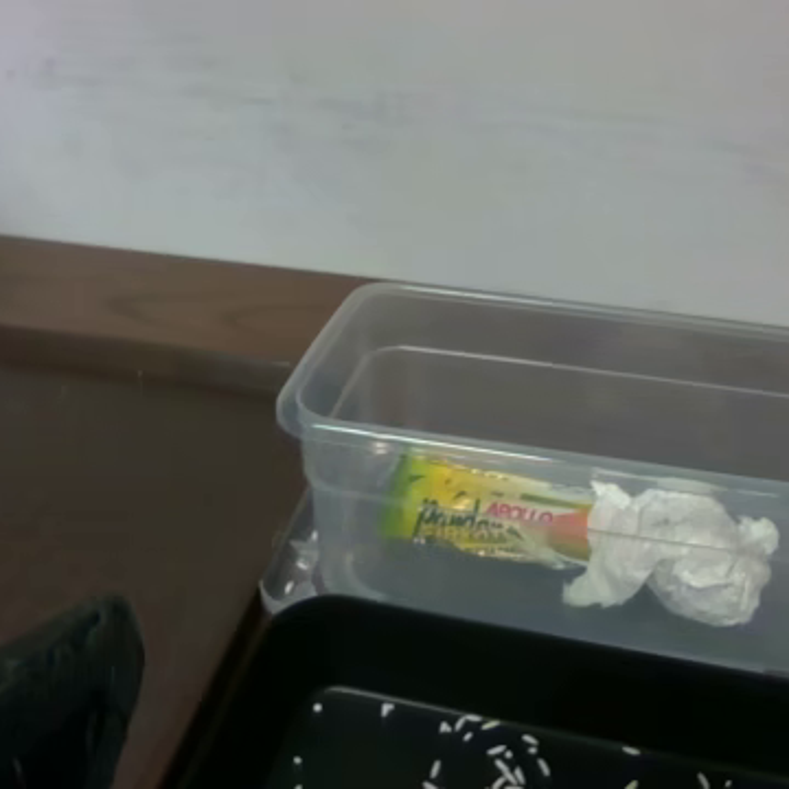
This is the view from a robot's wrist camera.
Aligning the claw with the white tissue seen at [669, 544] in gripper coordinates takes 0.070 metres right and 0.088 metres down.
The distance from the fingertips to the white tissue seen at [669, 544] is 0.181 metres.
